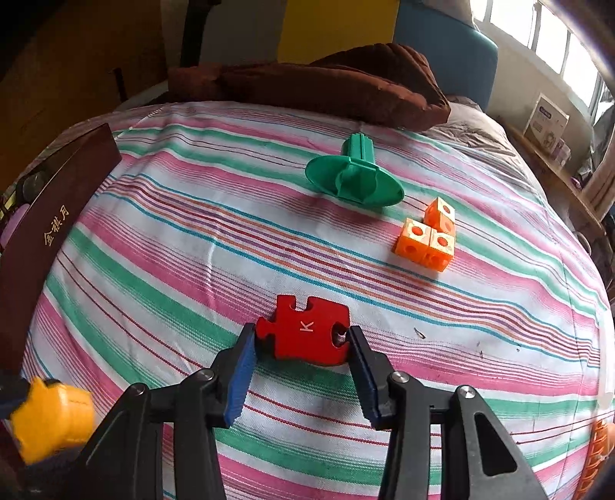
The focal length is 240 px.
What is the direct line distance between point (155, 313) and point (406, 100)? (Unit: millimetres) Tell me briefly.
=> Close to 319 millimeters.
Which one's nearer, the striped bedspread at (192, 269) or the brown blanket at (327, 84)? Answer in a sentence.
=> The striped bedspread is closer.
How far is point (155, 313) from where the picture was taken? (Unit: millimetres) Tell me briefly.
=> Maybe 117 millimeters.
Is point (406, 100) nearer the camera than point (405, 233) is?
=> No
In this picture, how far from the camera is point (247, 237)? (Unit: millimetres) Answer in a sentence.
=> It's about 152 millimeters away.
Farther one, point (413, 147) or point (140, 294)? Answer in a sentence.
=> Point (413, 147) is the more distant one.
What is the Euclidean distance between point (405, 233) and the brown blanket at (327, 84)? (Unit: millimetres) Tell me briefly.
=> Just about 233 millimeters.
